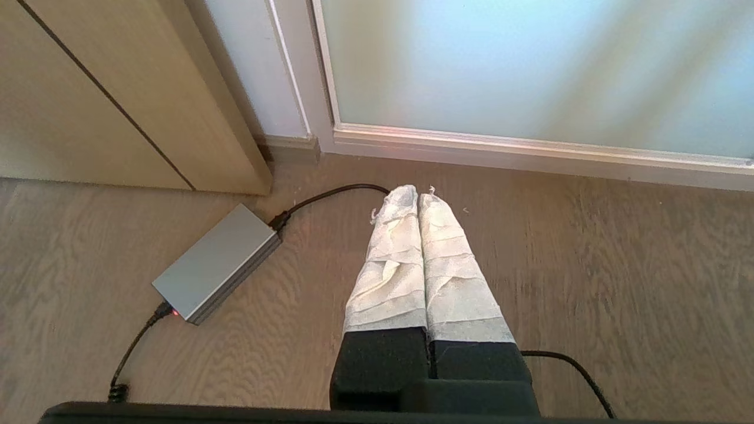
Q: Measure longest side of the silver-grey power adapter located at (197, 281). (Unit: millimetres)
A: 217mm
